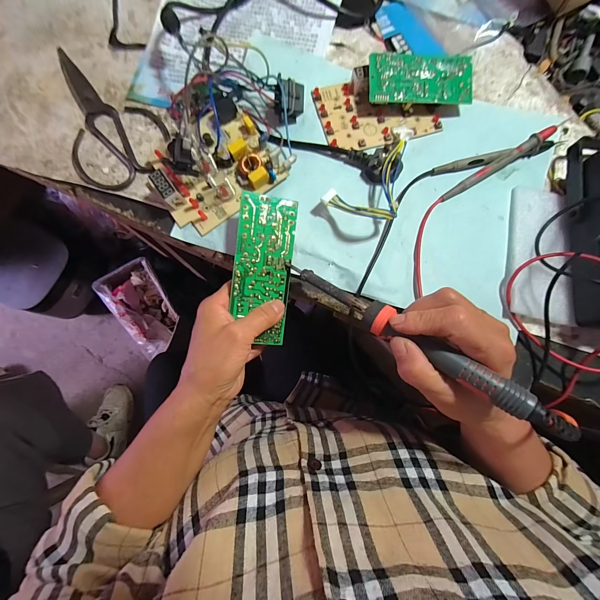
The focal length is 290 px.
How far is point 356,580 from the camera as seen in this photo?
170 millimetres

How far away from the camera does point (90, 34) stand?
0.355 m

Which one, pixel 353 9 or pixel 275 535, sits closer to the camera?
pixel 275 535

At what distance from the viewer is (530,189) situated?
11.82 inches

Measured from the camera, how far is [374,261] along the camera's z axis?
29.0 cm

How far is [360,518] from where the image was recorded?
211 mm

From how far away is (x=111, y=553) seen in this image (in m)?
0.228

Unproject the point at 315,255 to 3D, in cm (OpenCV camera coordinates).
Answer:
(1.6, -4.5, 29.3)

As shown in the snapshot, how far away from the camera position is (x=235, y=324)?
247 mm

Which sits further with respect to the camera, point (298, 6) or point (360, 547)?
point (298, 6)

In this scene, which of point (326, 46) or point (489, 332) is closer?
point (489, 332)

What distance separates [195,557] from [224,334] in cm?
14.8

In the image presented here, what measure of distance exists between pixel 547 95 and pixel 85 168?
50.7 cm

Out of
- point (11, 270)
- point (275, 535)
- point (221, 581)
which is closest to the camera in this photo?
point (221, 581)

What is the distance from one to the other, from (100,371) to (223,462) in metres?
1.052

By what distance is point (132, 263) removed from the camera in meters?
0.957

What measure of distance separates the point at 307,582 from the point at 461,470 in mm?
162

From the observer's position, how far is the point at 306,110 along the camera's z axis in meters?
0.331

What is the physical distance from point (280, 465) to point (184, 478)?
0.283 feet

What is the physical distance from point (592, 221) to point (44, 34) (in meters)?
0.630

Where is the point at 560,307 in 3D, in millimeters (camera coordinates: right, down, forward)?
(247, 7, 278)

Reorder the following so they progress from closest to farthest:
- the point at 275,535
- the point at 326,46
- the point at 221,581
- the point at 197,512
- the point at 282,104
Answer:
the point at 221,581
the point at 275,535
the point at 197,512
the point at 282,104
the point at 326,46

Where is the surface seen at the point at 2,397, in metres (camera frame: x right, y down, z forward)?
(-0.705, 0.230, 0.693)
